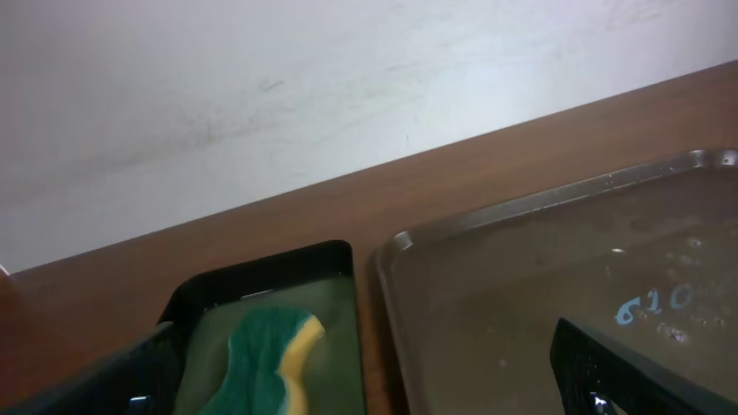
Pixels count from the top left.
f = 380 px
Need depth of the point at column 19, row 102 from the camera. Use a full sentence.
Relative to the camera, the point at column 19, row 102 sits at a depth of 0.511 m.
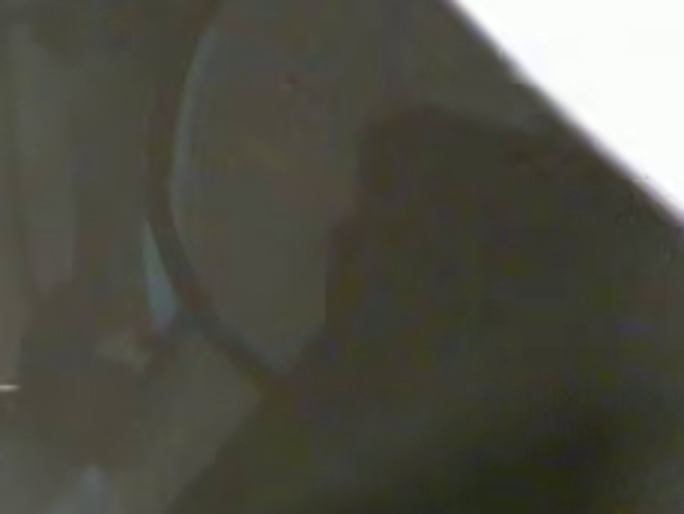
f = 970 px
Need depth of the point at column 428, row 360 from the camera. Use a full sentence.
Relative to the camera, the point at column 428, row 360 sits at a depth of 0.079 m.
